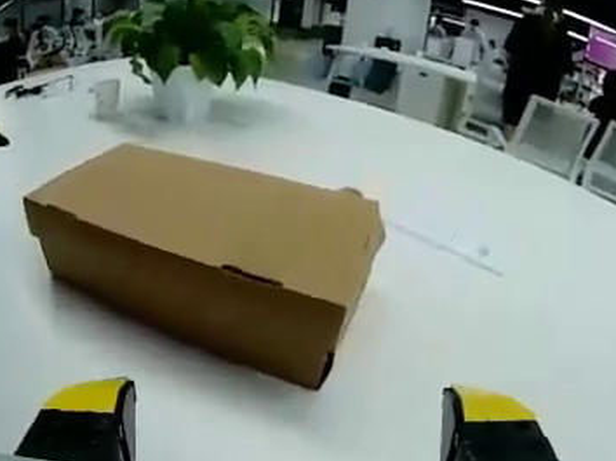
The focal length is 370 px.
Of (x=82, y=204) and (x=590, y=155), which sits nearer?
(x=82, y=204)

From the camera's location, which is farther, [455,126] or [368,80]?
[368,80]

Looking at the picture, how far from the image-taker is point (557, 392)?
0.882 ft

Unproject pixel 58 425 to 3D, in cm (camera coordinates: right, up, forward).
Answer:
(-6.2, -5.0, 6.8)

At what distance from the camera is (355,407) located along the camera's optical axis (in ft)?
0.84

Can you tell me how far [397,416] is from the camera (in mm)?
250

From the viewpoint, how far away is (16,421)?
18.0cm

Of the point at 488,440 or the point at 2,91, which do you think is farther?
the point at 2,91

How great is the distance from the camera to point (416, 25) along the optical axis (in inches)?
190.31

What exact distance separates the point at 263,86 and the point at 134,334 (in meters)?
1.04

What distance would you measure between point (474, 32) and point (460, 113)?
2.95 m

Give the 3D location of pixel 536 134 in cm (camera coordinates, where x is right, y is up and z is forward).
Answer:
(122.0, 49.0, 163.6)

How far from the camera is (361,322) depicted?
33.3cm

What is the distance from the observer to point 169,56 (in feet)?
1.91

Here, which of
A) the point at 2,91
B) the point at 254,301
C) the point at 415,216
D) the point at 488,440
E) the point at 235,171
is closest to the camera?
the point at 488,440

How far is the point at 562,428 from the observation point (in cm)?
23.4

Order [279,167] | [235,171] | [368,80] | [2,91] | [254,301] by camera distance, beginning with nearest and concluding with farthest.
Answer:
[254,301]
[235,171]
[279,167]
[2,91]
[368,80]

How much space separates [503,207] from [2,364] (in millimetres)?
729

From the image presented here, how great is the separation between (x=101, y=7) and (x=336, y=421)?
694.5cm

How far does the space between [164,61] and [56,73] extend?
3.597 ft

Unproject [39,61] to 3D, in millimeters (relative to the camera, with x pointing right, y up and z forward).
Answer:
(-4036, 2534, 4032)

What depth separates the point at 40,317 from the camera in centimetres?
26.7

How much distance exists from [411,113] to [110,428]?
3.28 m
